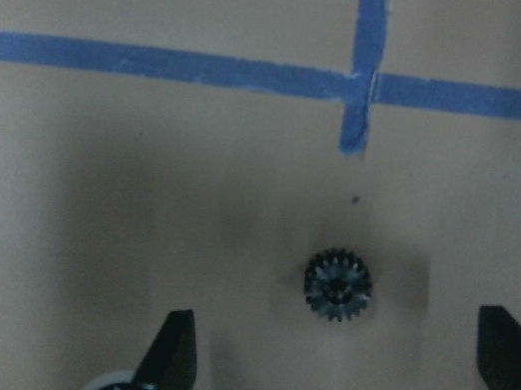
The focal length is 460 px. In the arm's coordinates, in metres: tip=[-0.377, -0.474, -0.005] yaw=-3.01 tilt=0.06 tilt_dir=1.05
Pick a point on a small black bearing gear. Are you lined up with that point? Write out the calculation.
Small black bearing gear: pixel (338, 285)
Spot straight below the gripper: (333, 317)
Gap right in the picture ≈ 0.002 m
Gap up in the picture ≈ 0.012 m
Picture right, in the arm's axes = (cos(yaw), sin(yaw)) = (cos(-3.01), sin(-3.01)) = (-0.991, -0.131)
Picture up, in the arm's axes = (-sin(yaw), cos(yaw)) = (0.131, -0.991)
Move = gap right × picture right + gap up × picture up = 0.002 × (-0.991, -0.131) + 0.012 × (0.131, -0.991) = (0.000, -0.012) m
New position = tip + move = (-0.377, -0.474) + (0.000, -0.012) = (-0.377, -0.486) m
Distance to move = √(0.000² + (-0.012)²) = 0.012 m
Lined up (within 0.02 m)? 0.012 < 0.02, so yes
